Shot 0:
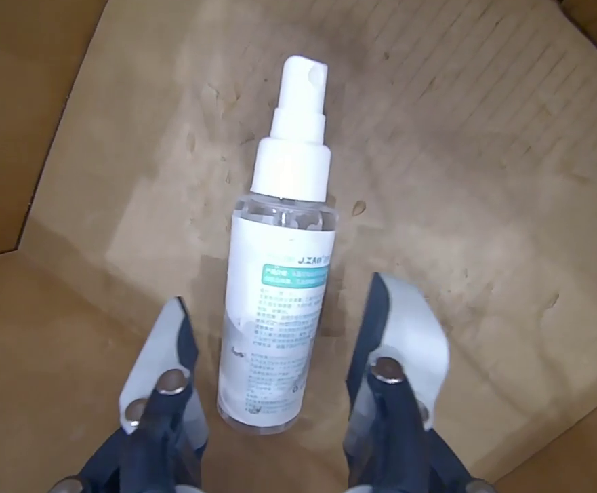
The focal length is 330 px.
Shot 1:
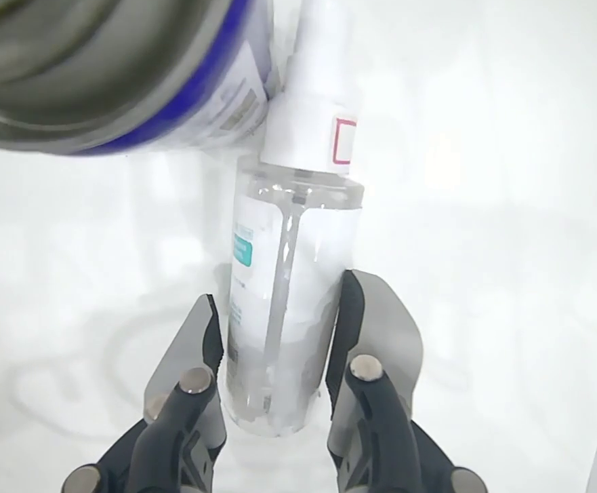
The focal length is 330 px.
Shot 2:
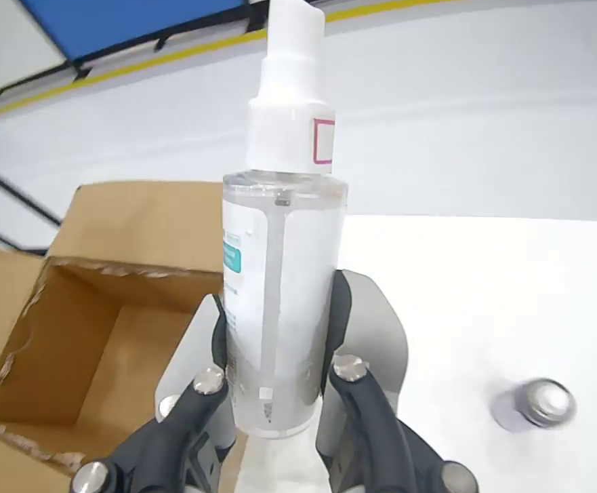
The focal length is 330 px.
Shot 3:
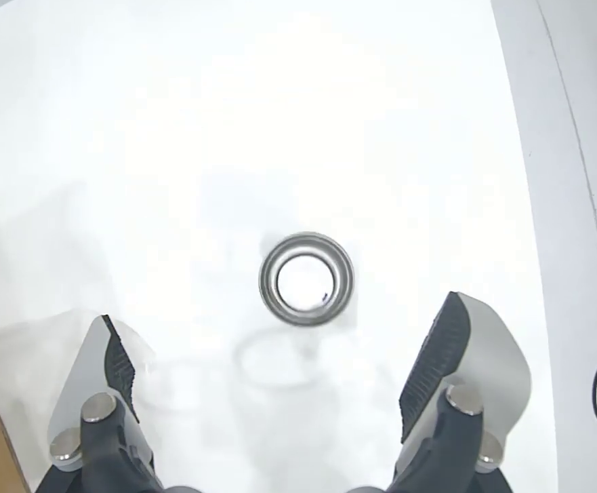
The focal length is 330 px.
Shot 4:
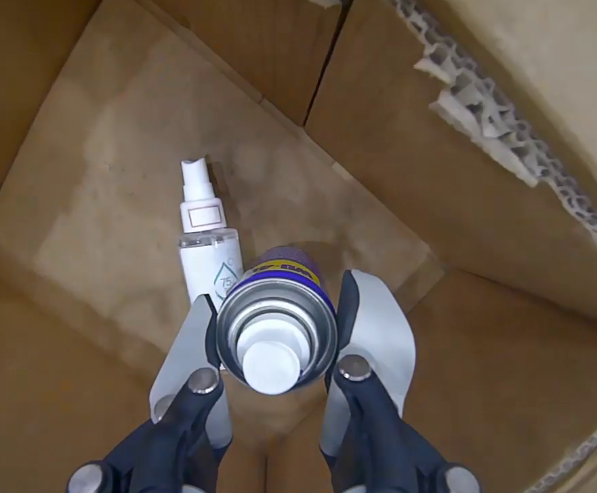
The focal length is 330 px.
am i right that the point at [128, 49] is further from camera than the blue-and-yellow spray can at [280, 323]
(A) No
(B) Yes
B

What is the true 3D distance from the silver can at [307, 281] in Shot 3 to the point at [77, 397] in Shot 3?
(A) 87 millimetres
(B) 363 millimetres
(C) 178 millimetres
C

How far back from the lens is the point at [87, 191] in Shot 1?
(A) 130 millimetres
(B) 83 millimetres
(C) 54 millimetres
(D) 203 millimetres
A

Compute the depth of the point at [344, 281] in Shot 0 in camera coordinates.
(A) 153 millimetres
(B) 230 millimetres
A

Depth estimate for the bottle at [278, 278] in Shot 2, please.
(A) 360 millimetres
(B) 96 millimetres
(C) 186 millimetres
B

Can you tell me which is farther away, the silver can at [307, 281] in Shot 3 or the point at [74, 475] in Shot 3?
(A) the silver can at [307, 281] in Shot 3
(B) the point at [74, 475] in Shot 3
A

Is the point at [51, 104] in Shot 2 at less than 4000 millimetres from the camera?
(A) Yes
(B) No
A

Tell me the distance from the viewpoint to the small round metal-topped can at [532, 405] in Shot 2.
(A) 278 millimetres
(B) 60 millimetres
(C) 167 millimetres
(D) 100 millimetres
A

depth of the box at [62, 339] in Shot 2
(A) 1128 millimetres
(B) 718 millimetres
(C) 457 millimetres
C

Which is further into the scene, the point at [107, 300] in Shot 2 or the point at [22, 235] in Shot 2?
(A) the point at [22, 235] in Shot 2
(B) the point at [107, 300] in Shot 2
A

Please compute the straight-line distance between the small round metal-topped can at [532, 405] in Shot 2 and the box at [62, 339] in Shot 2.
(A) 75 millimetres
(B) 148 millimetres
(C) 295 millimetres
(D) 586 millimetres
D

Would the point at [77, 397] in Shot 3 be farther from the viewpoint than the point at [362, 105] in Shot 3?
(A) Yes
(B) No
B

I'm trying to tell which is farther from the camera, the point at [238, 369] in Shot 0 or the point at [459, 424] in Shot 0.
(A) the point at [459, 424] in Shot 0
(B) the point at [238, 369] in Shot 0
A

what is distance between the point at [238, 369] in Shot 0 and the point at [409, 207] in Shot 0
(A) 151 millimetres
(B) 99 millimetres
B

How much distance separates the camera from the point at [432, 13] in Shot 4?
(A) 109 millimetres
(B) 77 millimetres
B

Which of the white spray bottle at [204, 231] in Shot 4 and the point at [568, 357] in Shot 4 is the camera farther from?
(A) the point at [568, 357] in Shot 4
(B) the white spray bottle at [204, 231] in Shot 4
B

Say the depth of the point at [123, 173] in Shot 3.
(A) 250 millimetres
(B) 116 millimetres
A

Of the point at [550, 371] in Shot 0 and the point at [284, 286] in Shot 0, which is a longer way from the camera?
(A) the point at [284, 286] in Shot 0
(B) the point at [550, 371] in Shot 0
B

